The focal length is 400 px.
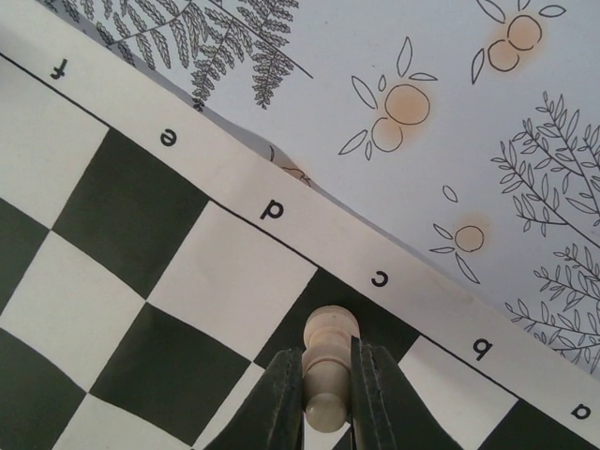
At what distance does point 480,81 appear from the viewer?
0.110 m

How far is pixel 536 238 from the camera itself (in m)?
0.113

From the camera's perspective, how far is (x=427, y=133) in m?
0.113

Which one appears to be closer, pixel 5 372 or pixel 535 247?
pixel 535 247

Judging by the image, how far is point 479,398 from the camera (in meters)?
0.120

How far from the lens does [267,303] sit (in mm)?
122

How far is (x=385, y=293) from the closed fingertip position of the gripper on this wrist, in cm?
3.3

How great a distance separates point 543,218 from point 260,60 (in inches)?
3.68

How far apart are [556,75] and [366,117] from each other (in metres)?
0.054

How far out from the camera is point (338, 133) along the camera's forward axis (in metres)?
0.115

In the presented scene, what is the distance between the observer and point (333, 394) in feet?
0.227

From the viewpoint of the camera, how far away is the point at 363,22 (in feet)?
0.363

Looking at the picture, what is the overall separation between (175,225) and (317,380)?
0.068 metres

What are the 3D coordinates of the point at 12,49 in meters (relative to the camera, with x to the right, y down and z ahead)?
(-0.082, -0.050, 0.120)

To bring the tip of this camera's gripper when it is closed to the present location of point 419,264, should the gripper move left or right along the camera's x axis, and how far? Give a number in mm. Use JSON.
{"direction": "right", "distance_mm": 27}

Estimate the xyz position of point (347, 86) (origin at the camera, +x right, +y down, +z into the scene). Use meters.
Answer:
(0.014, -0.039, 0.113)

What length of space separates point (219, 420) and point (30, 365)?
0.208 ft

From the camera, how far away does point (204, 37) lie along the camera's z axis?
116 mm

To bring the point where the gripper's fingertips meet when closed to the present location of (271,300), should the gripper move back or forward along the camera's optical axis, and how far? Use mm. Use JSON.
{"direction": "forward", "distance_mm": 27}

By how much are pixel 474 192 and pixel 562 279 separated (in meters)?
0.037

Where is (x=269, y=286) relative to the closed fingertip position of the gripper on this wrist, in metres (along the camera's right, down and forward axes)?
(-0.017, -0.016, 0.027)

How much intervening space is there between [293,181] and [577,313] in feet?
0.307

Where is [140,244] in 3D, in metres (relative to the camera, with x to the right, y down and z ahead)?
(-0.048, 0.006, 0.124)
